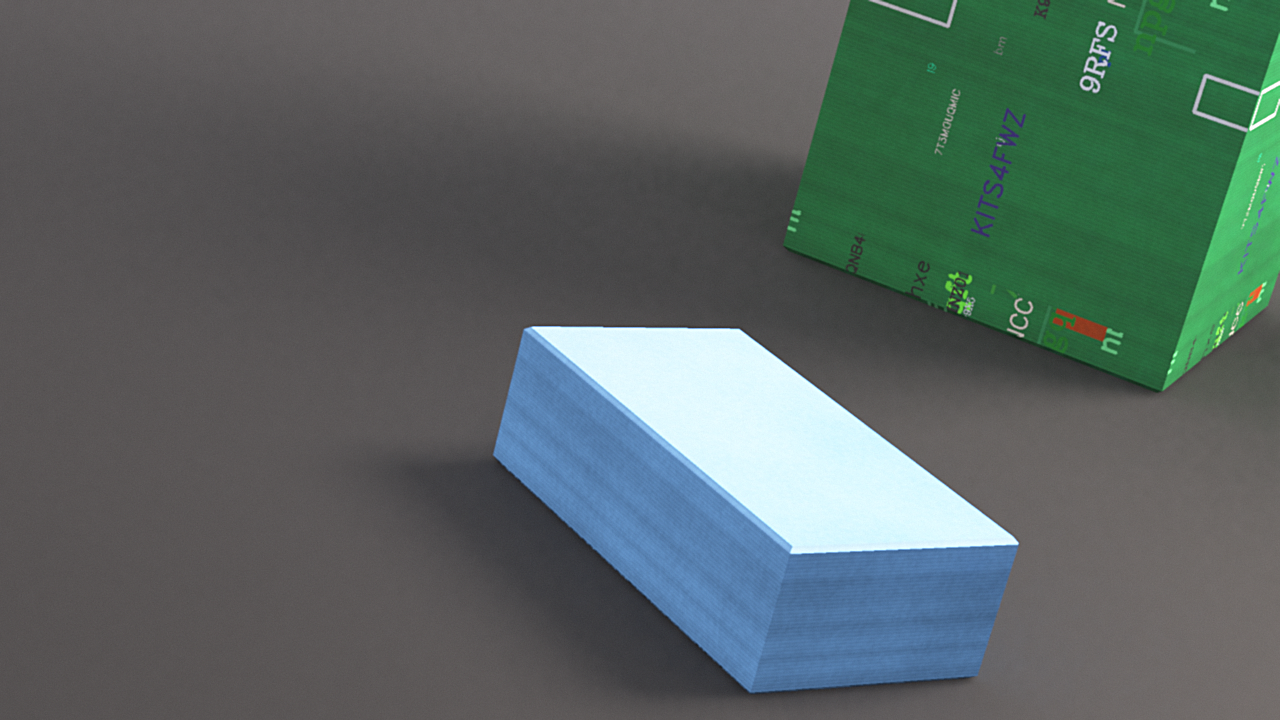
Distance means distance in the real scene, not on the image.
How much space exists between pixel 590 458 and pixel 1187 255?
14.0 cm

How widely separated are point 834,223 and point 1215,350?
6.9cm

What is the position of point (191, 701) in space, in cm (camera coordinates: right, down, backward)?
(-4.6, 3.5, -30.3)

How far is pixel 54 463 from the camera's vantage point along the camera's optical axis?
34.8cm

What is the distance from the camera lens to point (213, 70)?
1.673 ft

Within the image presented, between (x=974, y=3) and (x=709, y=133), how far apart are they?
9.0cm

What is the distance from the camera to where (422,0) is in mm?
588

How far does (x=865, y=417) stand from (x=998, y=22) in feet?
0.25

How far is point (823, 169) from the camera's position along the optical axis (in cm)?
48.7

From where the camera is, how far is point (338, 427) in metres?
0.38

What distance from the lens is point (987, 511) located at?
1.331 feet

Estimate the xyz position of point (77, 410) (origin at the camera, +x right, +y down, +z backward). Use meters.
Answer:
(-0.069, 0.006, -0.363)

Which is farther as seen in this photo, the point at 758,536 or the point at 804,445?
the point at 804,445

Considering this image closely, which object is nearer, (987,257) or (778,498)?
(778,498)

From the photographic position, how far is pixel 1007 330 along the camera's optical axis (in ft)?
1.57

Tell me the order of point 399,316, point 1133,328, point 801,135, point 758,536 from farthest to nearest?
point 801,135 > point 1133,328 > point 399,316 > point 758,536

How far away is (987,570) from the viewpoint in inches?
13.64
